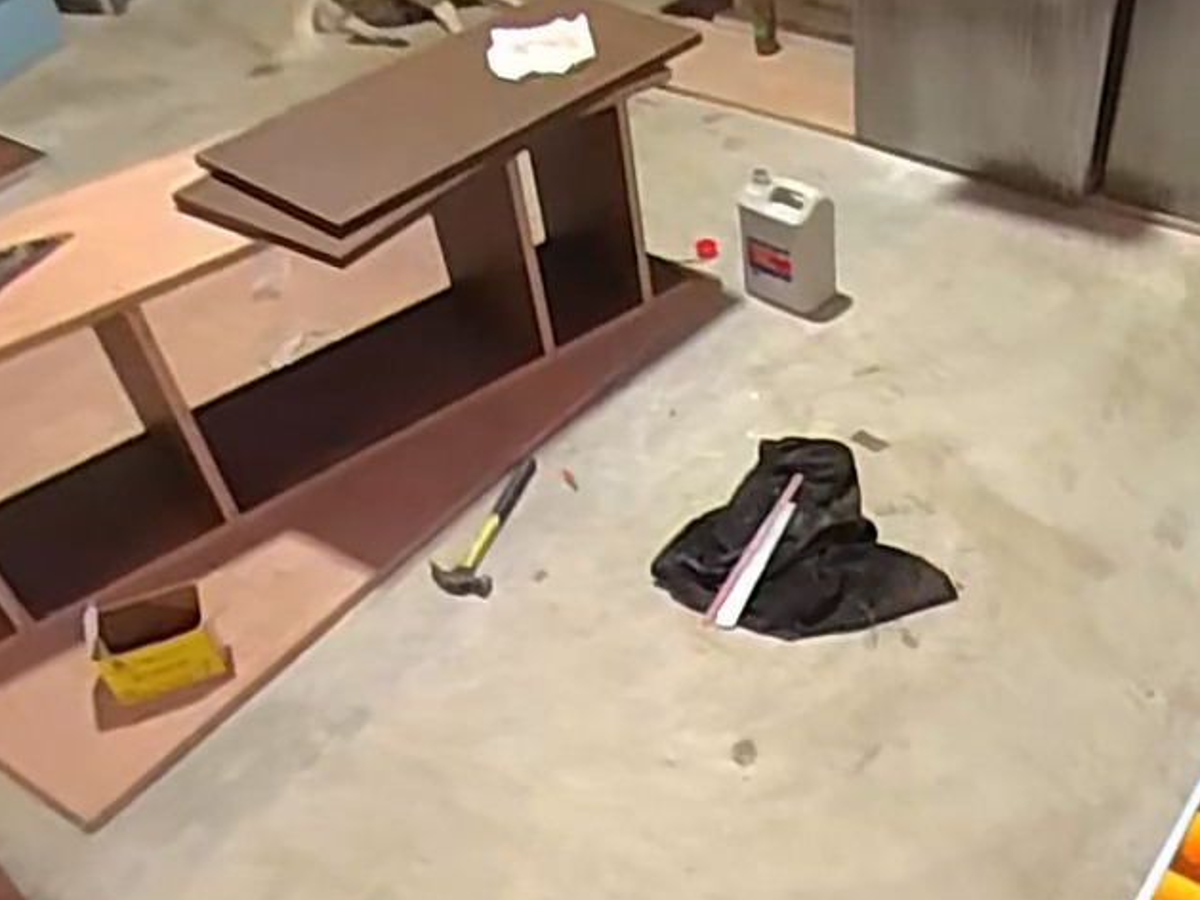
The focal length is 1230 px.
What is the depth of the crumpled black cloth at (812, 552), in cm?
188.5
